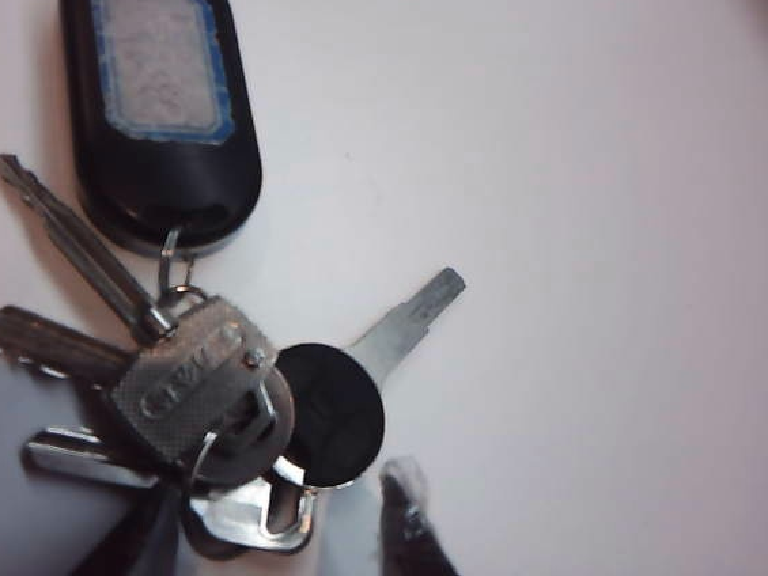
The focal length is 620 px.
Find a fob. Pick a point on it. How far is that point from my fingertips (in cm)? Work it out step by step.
Where the fingertips would meet: at (283, 488), depth ≈ 9.6 cm
Fob: at (165, 144), depth ≈ 11.0 cm
Forward = object depth − fingertip depth = 11.0 − 9.6 = 1.4 cm
Right of the fingertips ≈ -2.2 cm
Down from the fingertips ≈ -5.6 cm
Distance = √(forward² + right² + down²) = √(1.4² + (-2.2)² + (-5.6)²) = 6.2 cm
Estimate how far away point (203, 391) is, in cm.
9.8
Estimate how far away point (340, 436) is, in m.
0.109
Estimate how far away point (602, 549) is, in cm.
13.4
